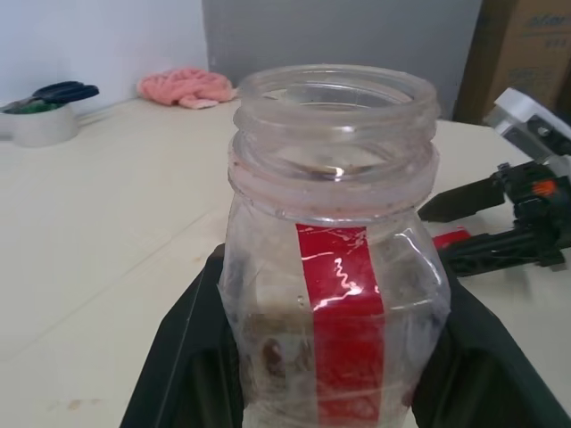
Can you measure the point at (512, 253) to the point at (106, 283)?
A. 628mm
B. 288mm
B
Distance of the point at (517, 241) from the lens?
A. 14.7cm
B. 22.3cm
B
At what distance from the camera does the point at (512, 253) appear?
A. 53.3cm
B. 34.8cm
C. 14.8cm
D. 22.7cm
D
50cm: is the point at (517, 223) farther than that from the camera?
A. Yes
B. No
B
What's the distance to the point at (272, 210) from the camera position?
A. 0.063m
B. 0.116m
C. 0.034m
A
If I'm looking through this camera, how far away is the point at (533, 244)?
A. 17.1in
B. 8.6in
B
